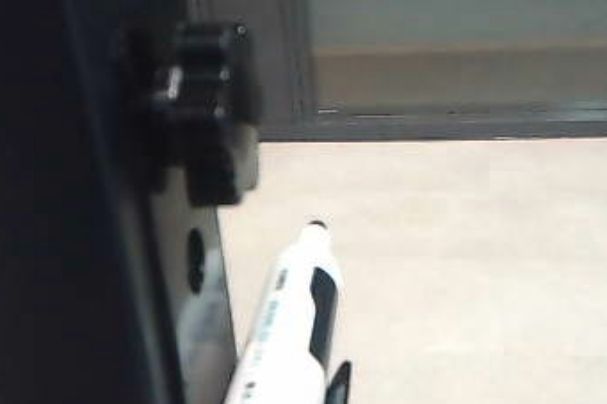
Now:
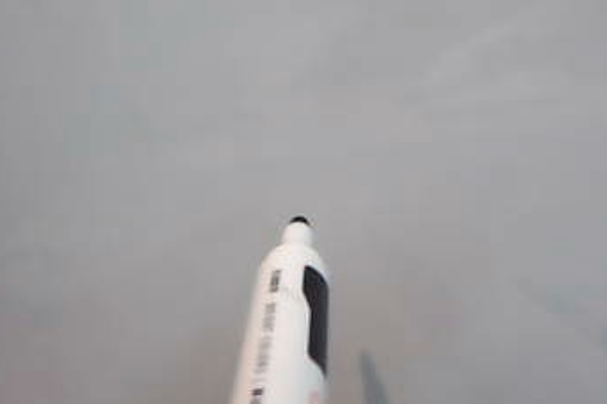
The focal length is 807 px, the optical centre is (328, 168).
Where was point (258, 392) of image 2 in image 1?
moved
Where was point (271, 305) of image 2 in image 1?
moved
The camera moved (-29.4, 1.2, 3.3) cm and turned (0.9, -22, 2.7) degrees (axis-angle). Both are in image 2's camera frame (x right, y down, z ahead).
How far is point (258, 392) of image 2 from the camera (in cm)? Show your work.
Match in image 1: it moved, so can't triangulate
Estimated depth ≈ 12.0 cm
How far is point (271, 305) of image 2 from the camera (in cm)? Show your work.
Match in image 1: it moved, so can't triangulate
Estimated depth ≈ 13.9 cm
